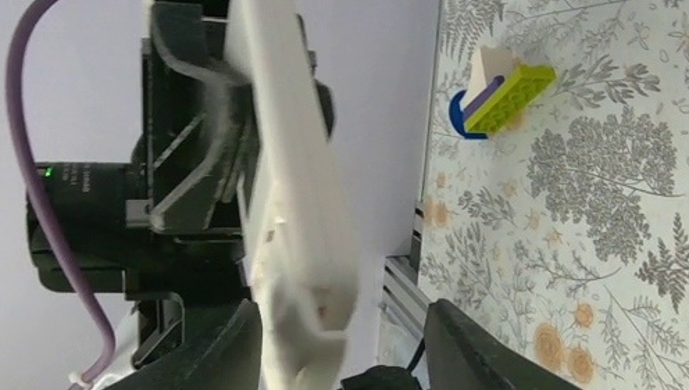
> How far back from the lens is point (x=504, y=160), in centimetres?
55 cm
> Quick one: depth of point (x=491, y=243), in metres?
0.57 m
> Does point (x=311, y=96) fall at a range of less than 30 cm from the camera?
yes
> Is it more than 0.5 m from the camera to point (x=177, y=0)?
no
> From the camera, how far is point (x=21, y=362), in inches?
29 in
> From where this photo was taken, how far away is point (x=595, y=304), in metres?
0.43 m
